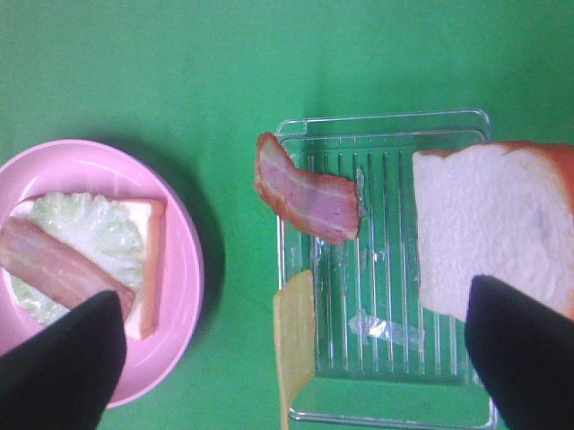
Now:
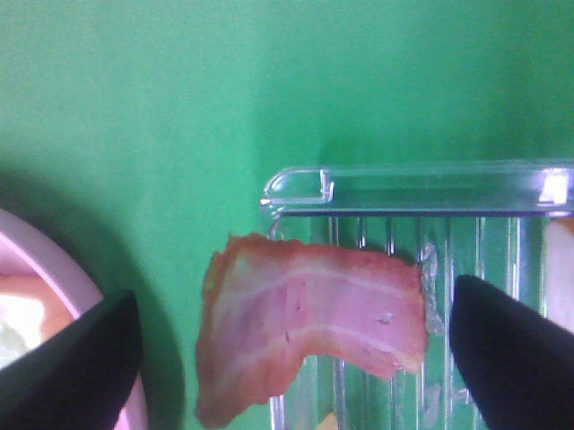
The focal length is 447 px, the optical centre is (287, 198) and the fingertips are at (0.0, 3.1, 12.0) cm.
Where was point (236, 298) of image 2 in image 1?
[266, 158]
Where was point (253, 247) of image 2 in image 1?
[273, 140]
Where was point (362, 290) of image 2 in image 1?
[325, 197]
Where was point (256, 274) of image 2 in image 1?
[275, 155]
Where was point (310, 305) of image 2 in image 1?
[298, 200]
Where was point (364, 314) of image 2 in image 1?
[326, 210]
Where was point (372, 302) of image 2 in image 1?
[330, 203]
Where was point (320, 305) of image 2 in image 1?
[303, 203]
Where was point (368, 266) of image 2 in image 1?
[328, 183]
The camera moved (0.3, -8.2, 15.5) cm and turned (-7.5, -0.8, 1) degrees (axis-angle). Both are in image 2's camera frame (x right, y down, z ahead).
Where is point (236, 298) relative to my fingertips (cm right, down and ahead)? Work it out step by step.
In image 1: (266, 158)
Lens distortion: small
With the camera's turn undone = (266, 158) rotated by (7.5, 0.8, -1) degrees = (271, 98)
Disparity in y = 98 - 298 = -200 px
Pixels from centre = 98 - 198 = -100 px
Depth = (focal length * move down - pixels from centre * move ahead) / disparity = (447 * (-8.2) - (-100) * 15.5) / (-200) = (-3665.4 - (-1550)) / (-200) = -2115.4 / (-200) = 10.6 cm
Right of the camera = (x - centre x) * depth / focal length = (236 - 287) * 10.6 / 447 = -1.2 cm
Down from the camera = (y - centre y) * depth / focal length = (298 - 198) * 10.6 / 447 = 2.4 cm
Offset = (right, down, depth) - fingertips = (-1.2, 2.4, 10.6) - (0.0, 3.1, 12.0) = (-1.2, -0.7, -1.4) cm
Is that point where the fingertips would close? maybe
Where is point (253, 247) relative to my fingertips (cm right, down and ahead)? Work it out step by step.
In image 1: (273, 140)
Lens distortion: small
With the camera's turn undone = (273, 140) rotated by (7.5, 0.8, -1) degrees = (277, 79)
Disparity in y = 79 - 247 = -168 px
Pixels from centre = 79 - 198 = -119 px
Depth = (focal length * move down - pixels from centre * move ahead) / disparity = (447 * (-8.2) - (-119) * 15.5) / (-168) = (-3665.4 - (-1844.5)) / (-168) = -1820.9 / (-168) = 10.8 cm
Right of the camera = (x - centre x) * depth / focal length = (253 - 287) * 10.8 / 447 = -0.8 cm
Down from the camera = (y - centre y) * depth / focal length = (247 - 198) * 10.8 / 447 = 1.2 cm
Offset = (right, down, depth) - fingertips = (-0.8, 1.2, 10.8) - (0.0, 3.1, 12.0) = (-0.8, -1.9, -1.2) cm
Is that point where the fingertips would close? no
